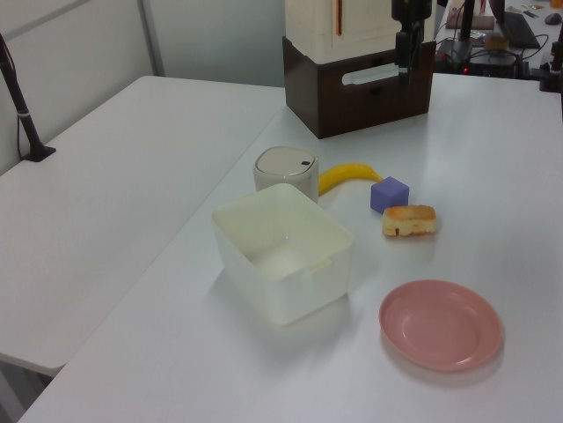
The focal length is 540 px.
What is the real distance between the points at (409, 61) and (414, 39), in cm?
4.3
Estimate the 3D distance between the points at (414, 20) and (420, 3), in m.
0.032
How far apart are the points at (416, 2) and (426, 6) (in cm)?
2.3
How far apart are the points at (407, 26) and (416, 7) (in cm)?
3.7
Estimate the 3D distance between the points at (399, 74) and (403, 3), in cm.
13.2
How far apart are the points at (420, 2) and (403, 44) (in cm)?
7.9
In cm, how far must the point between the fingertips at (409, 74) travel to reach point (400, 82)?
4.9
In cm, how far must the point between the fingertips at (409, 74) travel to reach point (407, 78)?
5.1
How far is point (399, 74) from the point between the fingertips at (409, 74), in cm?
5.3
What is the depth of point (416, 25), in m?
1.036
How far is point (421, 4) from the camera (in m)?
0.986
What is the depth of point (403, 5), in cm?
99.1
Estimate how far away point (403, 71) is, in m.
1.044
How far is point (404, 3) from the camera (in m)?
0.989
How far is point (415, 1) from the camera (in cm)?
98.1
